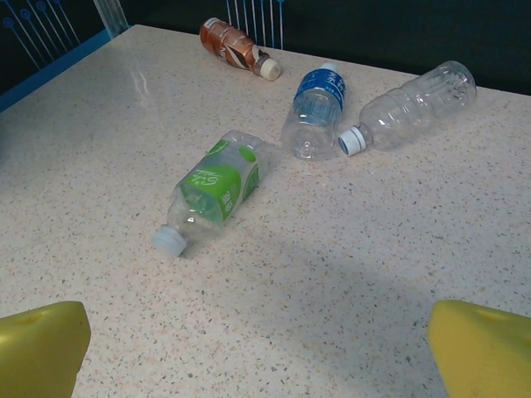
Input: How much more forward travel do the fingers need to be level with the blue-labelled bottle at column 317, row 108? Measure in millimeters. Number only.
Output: 339
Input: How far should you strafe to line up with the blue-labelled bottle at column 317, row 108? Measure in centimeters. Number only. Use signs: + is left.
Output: -7.4
